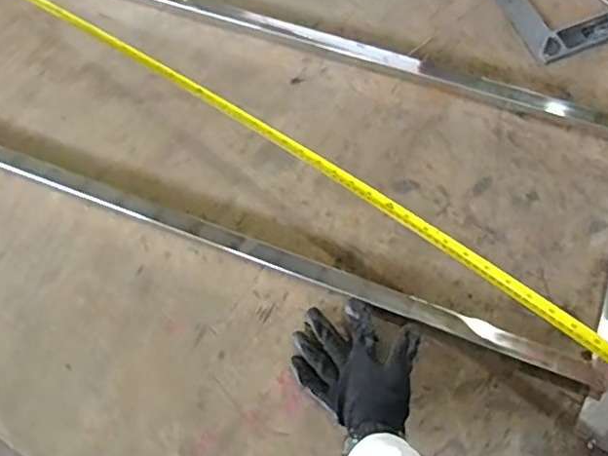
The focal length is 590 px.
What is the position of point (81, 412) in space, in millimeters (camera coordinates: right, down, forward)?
(-259, 216, 734)

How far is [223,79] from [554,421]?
645mm

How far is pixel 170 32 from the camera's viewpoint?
0.94 m

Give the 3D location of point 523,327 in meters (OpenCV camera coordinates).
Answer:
(0.268, 0.122, 0.698)

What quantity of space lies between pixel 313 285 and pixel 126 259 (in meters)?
0.25

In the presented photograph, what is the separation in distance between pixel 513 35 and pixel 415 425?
1.925 feet

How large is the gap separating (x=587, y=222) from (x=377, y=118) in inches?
12.71

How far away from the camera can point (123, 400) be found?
0.73 m

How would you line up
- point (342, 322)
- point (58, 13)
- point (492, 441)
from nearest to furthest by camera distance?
point (492, 441), point (342, 322), point (58, 13)

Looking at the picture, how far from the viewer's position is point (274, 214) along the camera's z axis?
799mm

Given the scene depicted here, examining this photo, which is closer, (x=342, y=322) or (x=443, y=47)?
(x=342, y=322)

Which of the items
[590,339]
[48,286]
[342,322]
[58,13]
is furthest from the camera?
[58,13]

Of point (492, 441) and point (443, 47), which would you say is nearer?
point (492, 441)

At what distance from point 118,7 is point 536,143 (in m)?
0.70

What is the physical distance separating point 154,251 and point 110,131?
21.4 centimetres

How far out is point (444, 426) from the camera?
679 millimetres

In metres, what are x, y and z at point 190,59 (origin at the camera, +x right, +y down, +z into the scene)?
(-0.173, -0.259, 0.911)

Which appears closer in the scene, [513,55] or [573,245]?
[573,245]

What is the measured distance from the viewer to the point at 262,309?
75.2 cm

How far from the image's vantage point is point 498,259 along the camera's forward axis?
741 millimetres

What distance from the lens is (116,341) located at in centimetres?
76.6

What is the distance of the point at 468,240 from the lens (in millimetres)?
755

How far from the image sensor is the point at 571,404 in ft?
2.17
